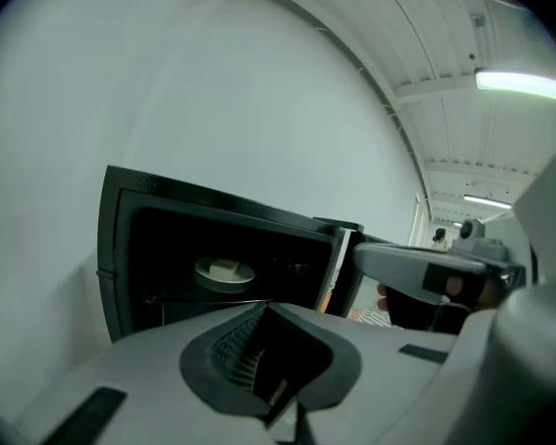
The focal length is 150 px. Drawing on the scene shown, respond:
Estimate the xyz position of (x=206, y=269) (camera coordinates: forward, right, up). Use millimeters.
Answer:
(304, -161, -106)

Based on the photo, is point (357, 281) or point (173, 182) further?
point (357, 281)

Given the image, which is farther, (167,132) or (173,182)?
(167,132)

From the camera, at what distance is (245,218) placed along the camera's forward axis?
0.575ft

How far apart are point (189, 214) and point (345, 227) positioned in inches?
10.22

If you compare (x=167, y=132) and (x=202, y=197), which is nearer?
(x=202, y=197)

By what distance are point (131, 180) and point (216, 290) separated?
0.253 metres

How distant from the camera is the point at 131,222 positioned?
0.345 ft

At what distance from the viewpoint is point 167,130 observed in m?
0.434

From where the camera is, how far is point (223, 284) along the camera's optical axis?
0.905 feet

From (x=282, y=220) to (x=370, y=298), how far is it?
0.266 metres

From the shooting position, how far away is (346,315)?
9.61 inches

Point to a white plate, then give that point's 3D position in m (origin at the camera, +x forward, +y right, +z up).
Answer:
(237, 278), at (0.313, -0.089, -0.126)

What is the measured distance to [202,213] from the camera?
146 mm

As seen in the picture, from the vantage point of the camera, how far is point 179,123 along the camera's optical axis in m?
0.454

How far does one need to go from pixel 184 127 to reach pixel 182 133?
2.6 centimetres

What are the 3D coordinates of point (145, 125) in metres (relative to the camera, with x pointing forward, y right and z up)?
(0.377, -0.473, 0.366)

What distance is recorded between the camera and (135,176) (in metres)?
0.101
